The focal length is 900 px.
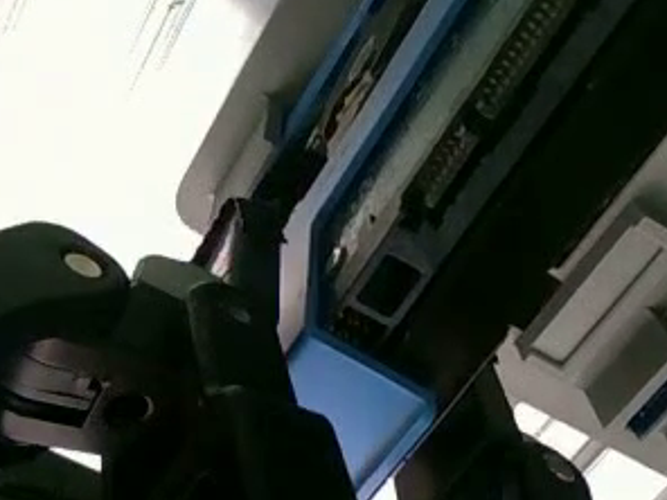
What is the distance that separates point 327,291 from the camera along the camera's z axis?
4.85 inches

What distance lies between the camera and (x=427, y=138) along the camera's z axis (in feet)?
0.391

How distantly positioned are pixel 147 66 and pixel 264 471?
20.0 centimetres

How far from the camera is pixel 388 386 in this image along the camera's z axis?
0.119m

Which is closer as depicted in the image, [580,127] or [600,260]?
[580,127]

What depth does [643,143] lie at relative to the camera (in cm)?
11.2

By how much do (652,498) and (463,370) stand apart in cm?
24.8

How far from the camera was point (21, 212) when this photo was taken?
0.279 meters

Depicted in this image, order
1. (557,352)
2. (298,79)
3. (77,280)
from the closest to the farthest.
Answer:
1. (77,280)
2. (298,79)
3. (557,352)

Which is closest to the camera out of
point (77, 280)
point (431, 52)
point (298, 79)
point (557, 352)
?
point (77, 280)

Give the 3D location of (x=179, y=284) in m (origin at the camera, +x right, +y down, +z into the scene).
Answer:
(-0.021, 0.005, 0.121)

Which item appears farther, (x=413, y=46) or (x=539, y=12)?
(x=413, y=46)

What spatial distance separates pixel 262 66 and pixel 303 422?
0.596 ft

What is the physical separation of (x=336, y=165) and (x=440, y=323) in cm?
3.4

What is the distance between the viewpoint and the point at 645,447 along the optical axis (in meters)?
0.315

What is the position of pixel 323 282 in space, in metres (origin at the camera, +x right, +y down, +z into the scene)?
(-0.002, 0.005, 0.126)

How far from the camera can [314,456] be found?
3.50 inches

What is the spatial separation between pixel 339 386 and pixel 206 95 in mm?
165

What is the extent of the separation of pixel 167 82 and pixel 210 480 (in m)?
0.195

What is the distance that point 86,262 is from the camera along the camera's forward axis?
10.6cm

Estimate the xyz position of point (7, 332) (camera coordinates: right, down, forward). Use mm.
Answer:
(-33, 8, 90)

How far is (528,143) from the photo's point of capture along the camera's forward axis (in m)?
0.112

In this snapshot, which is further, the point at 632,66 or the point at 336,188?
the point at 336,188
